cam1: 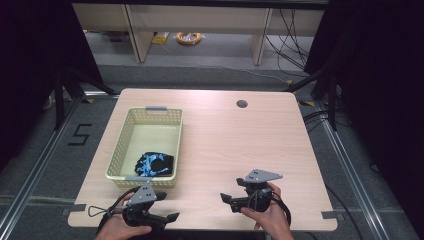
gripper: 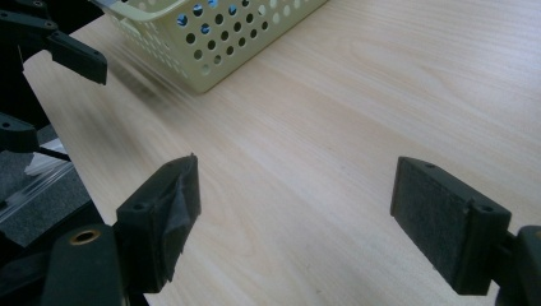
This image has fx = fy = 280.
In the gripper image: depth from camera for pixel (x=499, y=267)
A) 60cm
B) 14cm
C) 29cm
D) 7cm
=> D
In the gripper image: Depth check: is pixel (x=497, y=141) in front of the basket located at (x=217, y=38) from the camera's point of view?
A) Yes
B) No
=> A
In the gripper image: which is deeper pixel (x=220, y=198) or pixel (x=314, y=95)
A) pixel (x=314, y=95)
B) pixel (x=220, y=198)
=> A
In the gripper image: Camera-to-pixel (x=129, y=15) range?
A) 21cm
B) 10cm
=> A
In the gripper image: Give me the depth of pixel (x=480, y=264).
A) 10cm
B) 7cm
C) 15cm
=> B
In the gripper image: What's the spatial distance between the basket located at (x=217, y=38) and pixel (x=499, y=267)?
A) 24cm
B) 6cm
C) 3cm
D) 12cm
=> A
